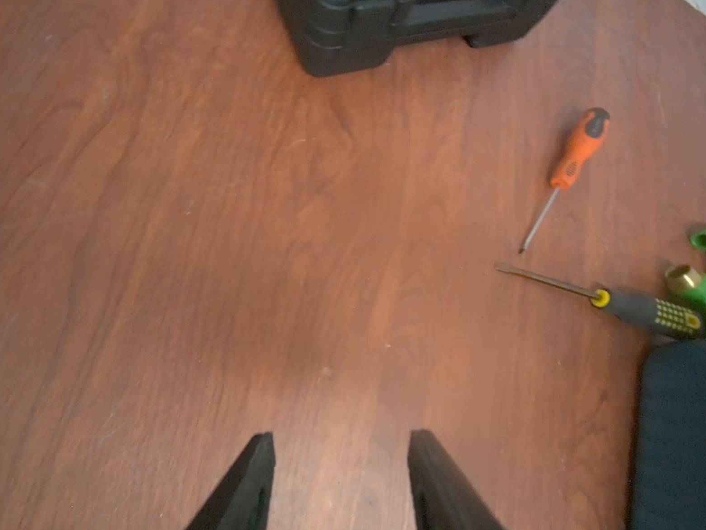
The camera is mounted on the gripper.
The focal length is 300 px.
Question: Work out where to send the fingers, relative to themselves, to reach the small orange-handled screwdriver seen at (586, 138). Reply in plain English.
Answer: Estimate: 0.217 meters to the right, 0.062 meters up and 0.228 meters forward.

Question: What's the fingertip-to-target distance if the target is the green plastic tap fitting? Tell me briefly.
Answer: approx 0.369 meters

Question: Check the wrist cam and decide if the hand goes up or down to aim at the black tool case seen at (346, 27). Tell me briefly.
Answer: Up, in its own frame.

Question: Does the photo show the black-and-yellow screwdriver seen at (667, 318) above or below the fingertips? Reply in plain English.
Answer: In the photo, the black-and-yellow screwdriver seen at (667, 318) is above the fingertips.

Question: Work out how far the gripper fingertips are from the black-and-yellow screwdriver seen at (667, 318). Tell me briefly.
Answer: 0.316 meters from the fingertips.

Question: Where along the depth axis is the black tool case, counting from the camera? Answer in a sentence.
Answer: Its depth is about 0.193 meters.

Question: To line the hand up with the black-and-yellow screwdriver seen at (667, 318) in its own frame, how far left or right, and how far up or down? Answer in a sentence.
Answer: To line the gripper up with the black-and-yellow screwdriver seen at (667, 318) in its own frame, it should move 0.273 meters to the right and 0.064 meters down.

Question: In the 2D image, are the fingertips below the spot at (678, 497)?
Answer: No.

